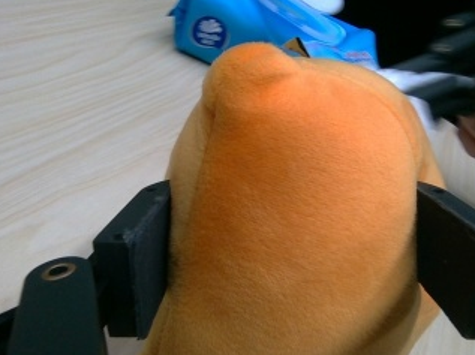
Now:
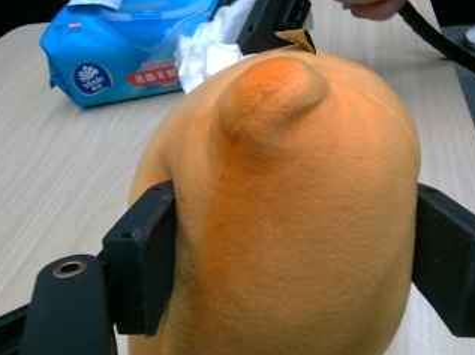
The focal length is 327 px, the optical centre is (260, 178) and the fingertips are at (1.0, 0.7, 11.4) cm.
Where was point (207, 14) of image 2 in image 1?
[335, 51]
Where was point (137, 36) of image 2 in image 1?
[273, 27]
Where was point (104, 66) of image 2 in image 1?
[229, 31]
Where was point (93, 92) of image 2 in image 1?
[201, 43]
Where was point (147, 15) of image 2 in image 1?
[289, 18]
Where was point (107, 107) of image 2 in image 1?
[200, 62]
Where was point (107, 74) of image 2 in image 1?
[225, 38]
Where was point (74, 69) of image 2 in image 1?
[201, 15]
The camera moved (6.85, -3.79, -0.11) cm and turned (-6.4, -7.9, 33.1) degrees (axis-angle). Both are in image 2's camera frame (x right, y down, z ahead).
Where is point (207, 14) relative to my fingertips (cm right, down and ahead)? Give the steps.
In image 1: (335, 51)
Lens distortion: small
With the camera's turn undone = (335, 51) rotated by (6.4, 7.9, -33.1) degrees = (286, -31)
Parallax in x = 286 − 207 = 79 px
Pixels from centre = 286 − 260 = 26 px
Depth = (focal length × move right − pixels from centre × move ahead) ÷ parallax = (327 × 6.85 − 26 × (-0.11)) ÷ 79 = (2239.95 − (-2.86)) ÷ 79 = 2242.81 ÷ 79 = 28.4 cm
Right of the camera ≈ -4.7 cm
Down from the camera ≈ -14.4 cm
Offset = (right, down, depth) − fingertips = (-4.7, -14.4, 28.4) − (1.0, 0.7, 11.4) = (-5.7, -15.1, 17.0) cm
Between the fingers? no
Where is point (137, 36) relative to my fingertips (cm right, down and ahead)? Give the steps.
In image 1: (273, 27)
Lens distortion: small
With the camera's turn undone = (273, 27) rotated by (6.4, 7.9, -33.1) degrees = (218, -12)
Parallax in x = 218 − 137 = 81 px
Pixels from centre = 218 − 260 = -42 px
Depth = (focal length × move right − pixels from centre × move ahead) ÷ parallax = (327 × 6.85 − (-42) × (-0.11)) ÷ 81 = (2239.95 − 4.62) ÷ 81 = 2235.33 ÷ 81 = 27.6 cm
Right of the camera ≈ -10.6 cm
Down from the camera ≈ -12.1 cm
Offset = (right, down, depth) − fingertips = (-10.6, -12.1, 27.6) − (1.0, 0.7, 11.4) = (-11.6, -12.8, 16.2) cm
Between the fingers? no
